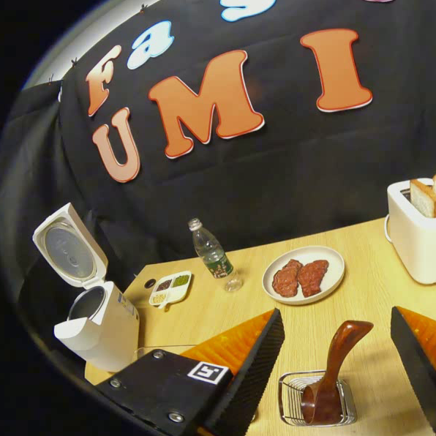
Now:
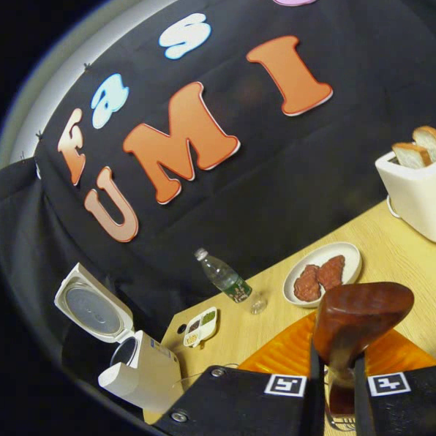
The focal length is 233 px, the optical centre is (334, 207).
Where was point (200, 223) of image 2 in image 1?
[200, 186]
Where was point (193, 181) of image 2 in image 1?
[207, 144]
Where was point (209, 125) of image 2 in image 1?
[240, 96]
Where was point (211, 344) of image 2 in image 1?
[176, 309]
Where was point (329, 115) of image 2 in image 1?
[360, 121]
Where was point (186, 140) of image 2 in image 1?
[212, 104]
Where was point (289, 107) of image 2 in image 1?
[324, 102]
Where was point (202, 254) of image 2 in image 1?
[195, 225]
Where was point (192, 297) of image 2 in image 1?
[169, 251]
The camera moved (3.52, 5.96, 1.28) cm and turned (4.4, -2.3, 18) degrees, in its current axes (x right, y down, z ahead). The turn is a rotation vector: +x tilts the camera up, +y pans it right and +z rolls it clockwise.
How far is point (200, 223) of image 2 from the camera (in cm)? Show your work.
Same point in image 1: (200, 186)
Lens distortion: too large to triangulate
Depth ≈ 68.8 cm
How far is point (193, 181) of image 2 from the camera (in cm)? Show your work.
Same point in image 1: (207, 144)
Lens distortion: too large to triangulate
Depth ≈ 63.4 cm
